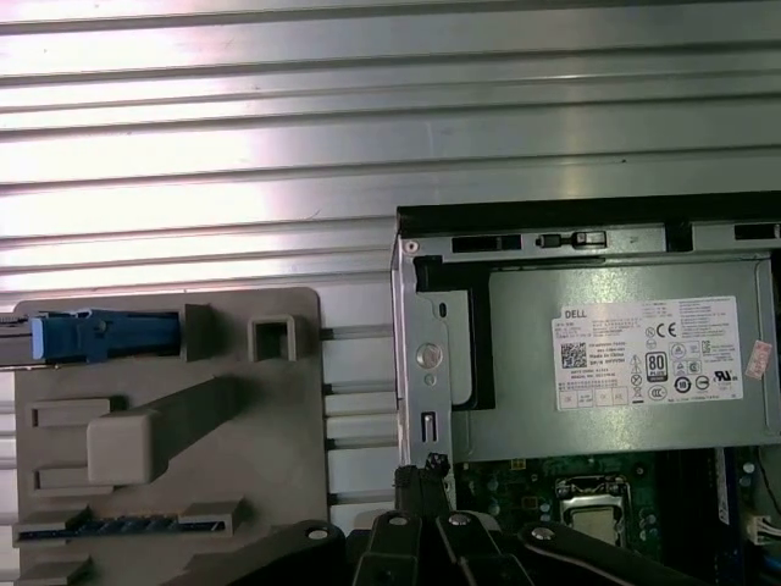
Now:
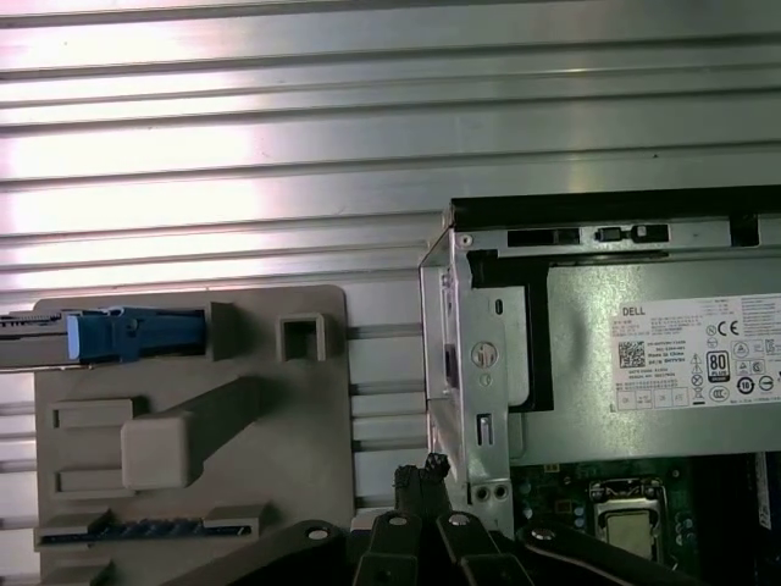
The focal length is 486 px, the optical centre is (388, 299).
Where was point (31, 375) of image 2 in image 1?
[11, 374]
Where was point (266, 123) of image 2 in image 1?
[242, 129]
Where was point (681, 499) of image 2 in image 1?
[645, 496]
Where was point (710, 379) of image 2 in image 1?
[649, 378]
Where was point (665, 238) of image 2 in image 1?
[603, 244]
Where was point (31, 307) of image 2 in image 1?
[11, 308]
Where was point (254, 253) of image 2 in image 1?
[230, 256]
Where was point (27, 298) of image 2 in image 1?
[9, 300]
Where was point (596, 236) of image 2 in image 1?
[536, 242]
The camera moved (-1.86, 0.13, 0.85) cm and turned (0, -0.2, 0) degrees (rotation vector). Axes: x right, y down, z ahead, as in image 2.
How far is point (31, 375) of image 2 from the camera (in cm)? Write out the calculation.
Same point in image 1: (11, 374)
Lens distortion: small
Corrected for the turn = (11, 374) rotated by (0, 0.2, 0) degrees = (14, 374)
Parallax in x = 14 - 31 = -17 px
Pixels from centre = 14 - 388 = -374 px
Depth = (focal length * move right - pixels from centre * move ahead) / parallax = (486 * (-1.86) - (-374) * 0.85) / (-17) = (-903.96 - (-317.9)) / (-17) = -586.06 / (-17) = 34.5 cm
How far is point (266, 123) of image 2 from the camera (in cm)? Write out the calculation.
Same point in image 1: (242, 129)
Lens distortion: small
Corrected for the turn = (242, 129) rotated by (0, 0.2, 0) degrees = (244, 129)
Parallax in x = 244 - 266 = -22 px
Pixels from centre = 244 - 388 = -144 px
Depth = (focal length * move right - pixels from centre * move ahead) / parallax = (486 * (-1.86) - (-144) * 0.85) / (-22) = (-903.96 - (-122.4)) / (-22) = -781.56 / (-22) = 35.5 cm
